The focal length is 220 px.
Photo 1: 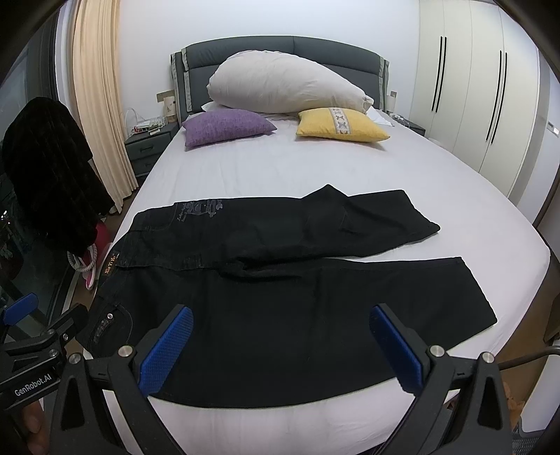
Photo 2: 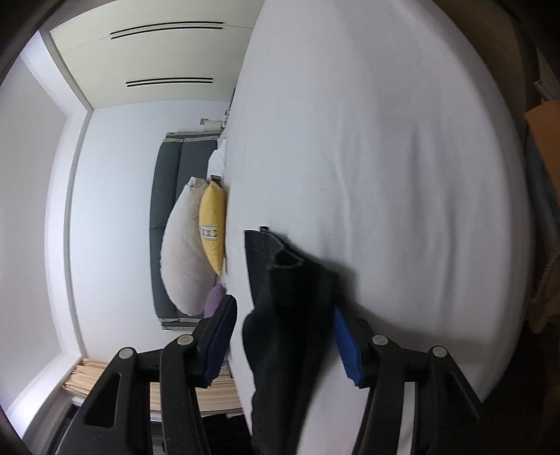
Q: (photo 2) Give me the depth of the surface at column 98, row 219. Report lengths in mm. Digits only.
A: 1713
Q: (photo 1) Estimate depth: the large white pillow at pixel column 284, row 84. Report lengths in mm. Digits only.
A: 1032
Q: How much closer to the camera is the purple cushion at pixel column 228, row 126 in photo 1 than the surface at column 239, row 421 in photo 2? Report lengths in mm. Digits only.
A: 274
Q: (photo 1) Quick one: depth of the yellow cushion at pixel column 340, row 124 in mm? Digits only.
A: 853
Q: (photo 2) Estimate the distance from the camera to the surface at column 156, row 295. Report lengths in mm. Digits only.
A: 1846
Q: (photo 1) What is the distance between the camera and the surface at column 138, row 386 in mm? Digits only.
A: 48
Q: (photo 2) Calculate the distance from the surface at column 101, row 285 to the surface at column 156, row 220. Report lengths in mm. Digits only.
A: 1033
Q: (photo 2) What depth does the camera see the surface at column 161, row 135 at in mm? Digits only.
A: 1867
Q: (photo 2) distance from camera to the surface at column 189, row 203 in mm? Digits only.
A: 1147
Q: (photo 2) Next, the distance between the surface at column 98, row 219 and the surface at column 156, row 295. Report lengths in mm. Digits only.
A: 1087
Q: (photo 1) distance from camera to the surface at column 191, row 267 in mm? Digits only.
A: 356
